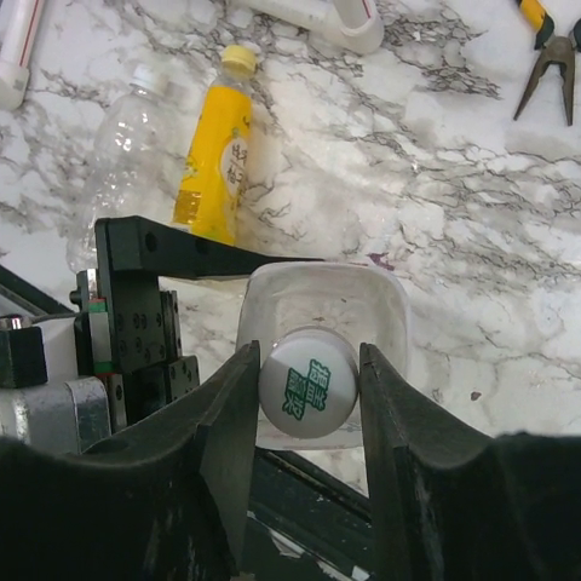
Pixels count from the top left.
Taking image rows numbered from the bottom, is the row of the white cap at (308, 380) minus the row of the yellow cap at (237, 55) positive or negative?
Answer:
negative
Cutting a strip off one side of this photo to lose the yellow bottle at (213, 178) but keep the white cap at (308, 380), which side should I cut, left or right?
Answer:
left
Of the yellow bottle at (213, 178) and the white cap at (308, 380), how many sit further right in the photo than the white cap at (308, 380): one or none?
Answer:
none
If a sonar at the camera pinged, whose echo would come back first, the yellow bottle at (213, 178) or the white cap at (308, 380)?
Answer:
the white cap
Which of the gripper's sides, left or right, faces the yellow cap at (237, 55) from the wrist camera's view?
Answer:
left
